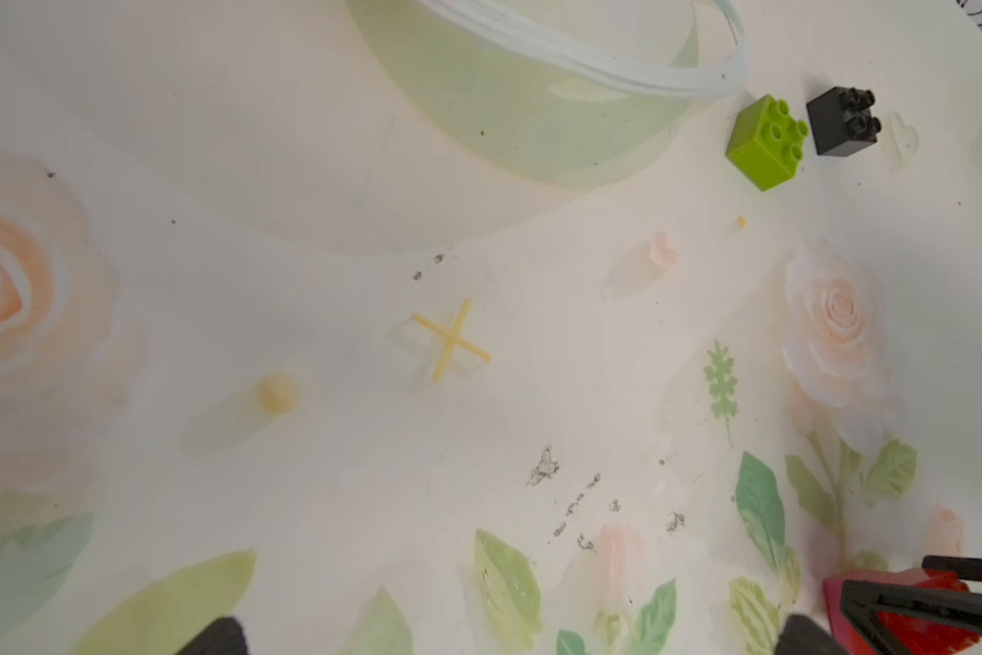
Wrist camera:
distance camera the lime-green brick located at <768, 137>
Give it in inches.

I'd estimate 11.1 inches.

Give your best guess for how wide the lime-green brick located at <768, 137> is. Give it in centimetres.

I'd put it at 4.1 centimetres.

